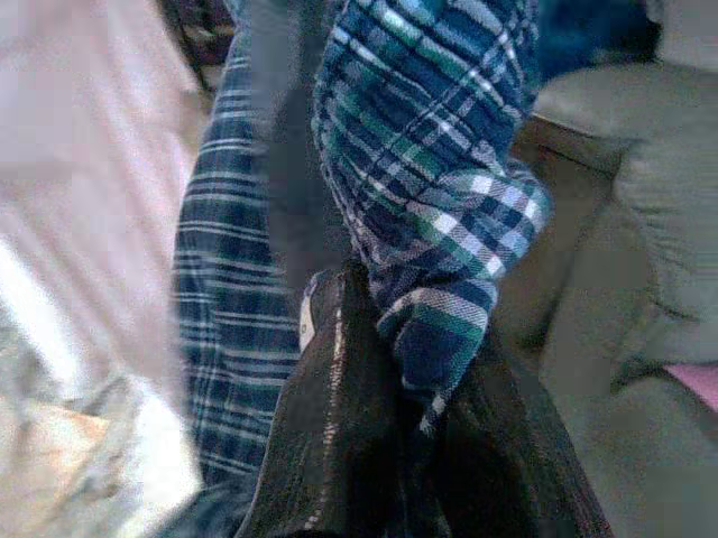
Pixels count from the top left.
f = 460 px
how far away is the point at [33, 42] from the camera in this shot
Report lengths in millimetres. Around 451 millimetres
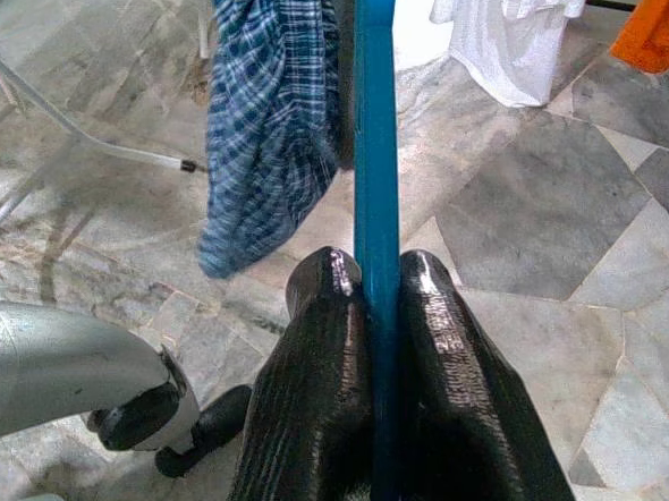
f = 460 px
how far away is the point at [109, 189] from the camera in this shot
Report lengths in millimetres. Around 1076 millimetres
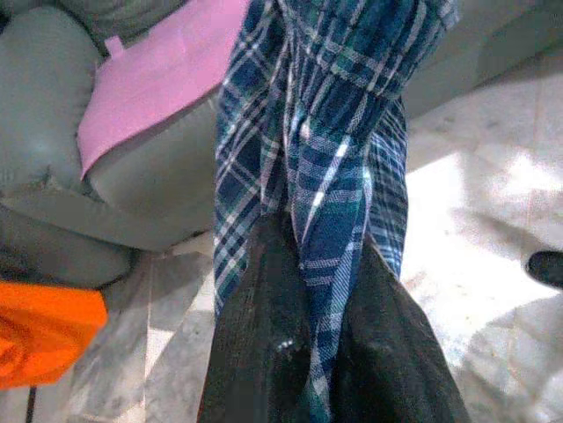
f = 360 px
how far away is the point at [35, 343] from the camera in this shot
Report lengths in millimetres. Around 801 millimetres
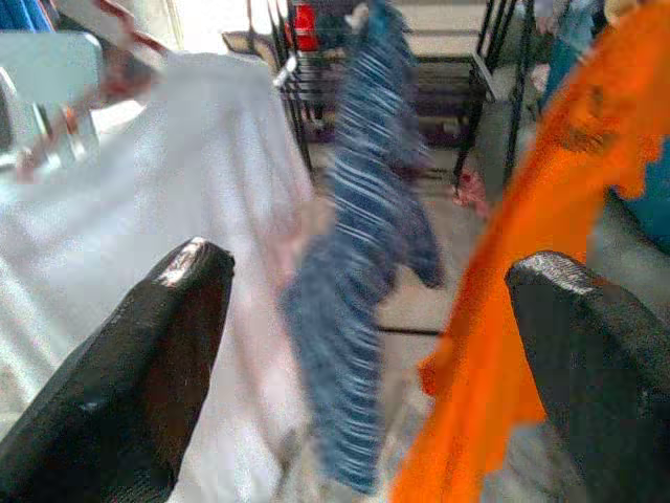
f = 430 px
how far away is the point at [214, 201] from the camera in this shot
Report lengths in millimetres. Around 446 millimetres
